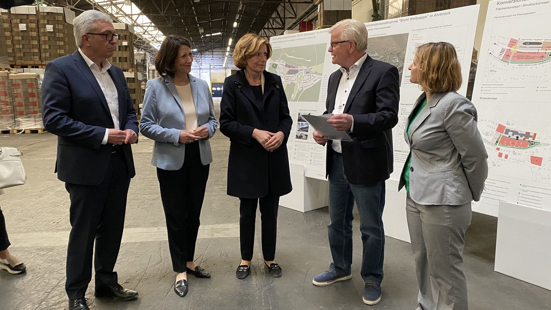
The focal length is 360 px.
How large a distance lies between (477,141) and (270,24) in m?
22.1

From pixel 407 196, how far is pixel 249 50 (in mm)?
1232

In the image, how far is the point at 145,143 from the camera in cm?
866

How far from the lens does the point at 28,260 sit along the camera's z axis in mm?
2773

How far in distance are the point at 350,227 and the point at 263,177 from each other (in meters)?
0.66

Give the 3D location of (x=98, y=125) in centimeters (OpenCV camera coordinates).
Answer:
(-95, -16, 194)

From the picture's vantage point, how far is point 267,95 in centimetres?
231

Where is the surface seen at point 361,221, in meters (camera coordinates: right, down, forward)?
(0.51, 0.39, 2.12)

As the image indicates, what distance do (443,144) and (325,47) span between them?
224 centimetres

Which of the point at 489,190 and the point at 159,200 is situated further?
the point at 159,200

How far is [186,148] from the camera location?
7.25 feet

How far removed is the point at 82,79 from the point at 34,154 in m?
6.04

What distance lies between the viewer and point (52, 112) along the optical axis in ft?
5.84

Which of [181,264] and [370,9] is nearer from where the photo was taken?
[181,264]

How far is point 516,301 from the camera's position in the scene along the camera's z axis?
7.11 feet

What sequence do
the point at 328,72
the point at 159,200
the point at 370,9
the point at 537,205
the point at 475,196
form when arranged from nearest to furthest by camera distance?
1. the point at 475,196
2. the point at 537,205
3. the point at 328,72
4. the point at 159,200
5. the point at 370,9

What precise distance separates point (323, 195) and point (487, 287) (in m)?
1.98

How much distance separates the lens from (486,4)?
5.62 m

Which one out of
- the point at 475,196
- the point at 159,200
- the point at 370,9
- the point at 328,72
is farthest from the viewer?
the point at 370,9

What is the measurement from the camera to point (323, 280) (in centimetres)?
239

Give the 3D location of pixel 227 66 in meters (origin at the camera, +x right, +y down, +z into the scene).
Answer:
(-5.30, -9.76, 39.84)

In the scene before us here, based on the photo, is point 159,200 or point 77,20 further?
point 159,200

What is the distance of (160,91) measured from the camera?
220 centimetres
